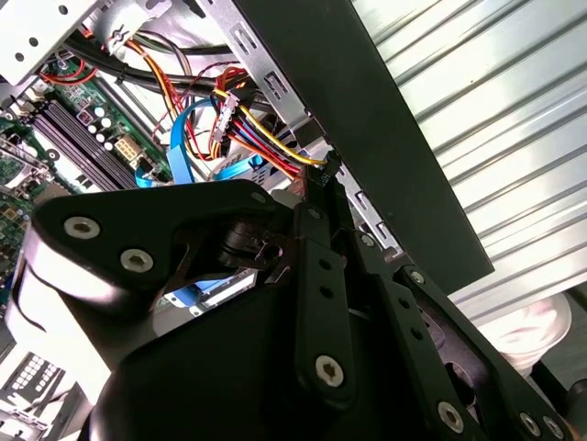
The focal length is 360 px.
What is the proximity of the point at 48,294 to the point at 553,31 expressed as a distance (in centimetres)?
38.9

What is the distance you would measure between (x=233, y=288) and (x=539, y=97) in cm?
31.9

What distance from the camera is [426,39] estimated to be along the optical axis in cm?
30.2

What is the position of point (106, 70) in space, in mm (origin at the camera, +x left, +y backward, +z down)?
(131, -254, -105)

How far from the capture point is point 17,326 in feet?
0.265

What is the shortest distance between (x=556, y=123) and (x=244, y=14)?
0.334 meters

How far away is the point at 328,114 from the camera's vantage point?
16.1 centimetres

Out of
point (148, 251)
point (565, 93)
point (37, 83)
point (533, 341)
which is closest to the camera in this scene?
point (148, 251)

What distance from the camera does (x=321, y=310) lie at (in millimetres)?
78

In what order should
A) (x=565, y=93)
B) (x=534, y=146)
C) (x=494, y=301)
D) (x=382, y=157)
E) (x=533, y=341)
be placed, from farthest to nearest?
1. (x=533, y=341)
2. (x=494, y=301)
3. (x=534, y=146)
4. (x=565, y=93)
5. (x=382, y=157)

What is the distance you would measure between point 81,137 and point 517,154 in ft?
1.356

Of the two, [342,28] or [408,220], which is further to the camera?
[408,220]

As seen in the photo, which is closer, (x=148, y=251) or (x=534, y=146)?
(x=148, y=251)

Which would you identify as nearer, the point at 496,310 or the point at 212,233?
the point at 212,233

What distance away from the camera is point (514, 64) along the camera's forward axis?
313 mm

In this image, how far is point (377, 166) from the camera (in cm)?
17.4

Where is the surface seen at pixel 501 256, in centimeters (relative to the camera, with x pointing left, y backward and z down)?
(-24.2, -41.7, 4.4)

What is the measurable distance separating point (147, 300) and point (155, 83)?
24.0 cm

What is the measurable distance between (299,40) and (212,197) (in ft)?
0.269

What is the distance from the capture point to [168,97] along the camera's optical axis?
9.78 inches

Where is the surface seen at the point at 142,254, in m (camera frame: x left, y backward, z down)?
(0.031, -0.074, 0.007)

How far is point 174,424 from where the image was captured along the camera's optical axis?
0.173 feet

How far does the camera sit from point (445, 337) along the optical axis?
0.353 ft
